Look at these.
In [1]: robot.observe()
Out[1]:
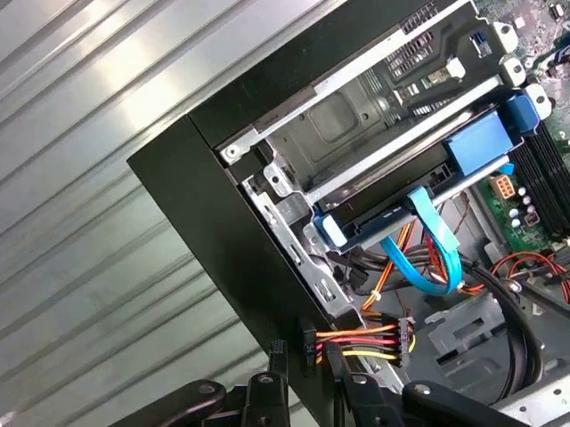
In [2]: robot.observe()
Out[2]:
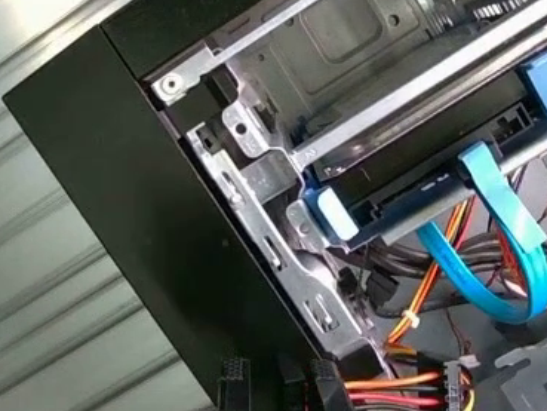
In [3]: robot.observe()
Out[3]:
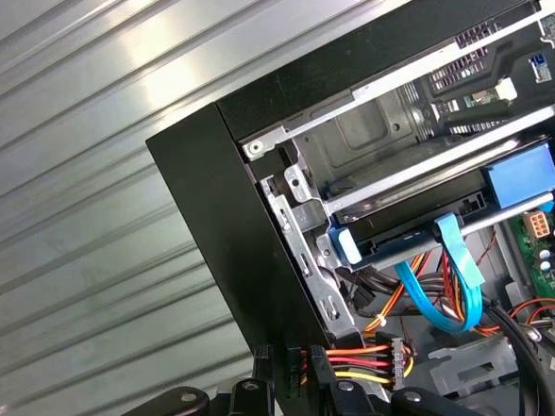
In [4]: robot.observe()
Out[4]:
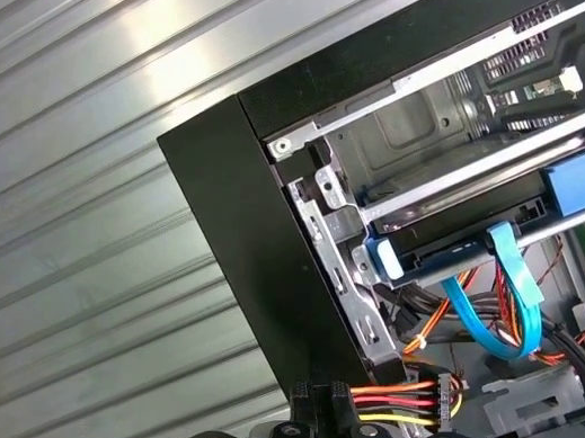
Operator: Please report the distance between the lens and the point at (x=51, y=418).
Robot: 400 mm
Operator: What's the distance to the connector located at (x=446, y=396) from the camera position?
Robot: 162 mm
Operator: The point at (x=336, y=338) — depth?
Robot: 174 mm
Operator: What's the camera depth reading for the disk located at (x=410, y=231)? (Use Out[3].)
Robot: 179 mm
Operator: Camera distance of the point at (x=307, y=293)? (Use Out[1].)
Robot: 168 mm
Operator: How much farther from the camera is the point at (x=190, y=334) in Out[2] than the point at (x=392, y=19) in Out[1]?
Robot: 30 mm
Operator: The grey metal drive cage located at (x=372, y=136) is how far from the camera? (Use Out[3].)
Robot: 318 mm
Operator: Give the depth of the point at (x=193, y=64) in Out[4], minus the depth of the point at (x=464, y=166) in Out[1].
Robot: 165 mm
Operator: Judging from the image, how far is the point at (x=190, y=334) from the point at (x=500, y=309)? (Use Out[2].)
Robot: 109 mm
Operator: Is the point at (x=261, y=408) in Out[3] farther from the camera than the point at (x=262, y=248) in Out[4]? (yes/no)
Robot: No
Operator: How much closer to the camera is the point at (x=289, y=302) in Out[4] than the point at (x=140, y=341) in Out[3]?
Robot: 197 mm
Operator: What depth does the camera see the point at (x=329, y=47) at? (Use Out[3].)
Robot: 148 mm
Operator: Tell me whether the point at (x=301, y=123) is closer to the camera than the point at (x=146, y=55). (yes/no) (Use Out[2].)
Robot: No
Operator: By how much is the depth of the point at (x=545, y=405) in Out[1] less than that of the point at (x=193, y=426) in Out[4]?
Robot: 198 mm
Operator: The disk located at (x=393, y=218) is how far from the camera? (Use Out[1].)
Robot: 184 mm
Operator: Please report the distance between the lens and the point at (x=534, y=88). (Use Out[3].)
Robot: 178 mm
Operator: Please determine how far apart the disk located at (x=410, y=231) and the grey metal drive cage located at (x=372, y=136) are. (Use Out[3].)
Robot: 158 mm
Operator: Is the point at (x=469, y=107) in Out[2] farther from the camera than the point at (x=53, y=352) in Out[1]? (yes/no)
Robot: No
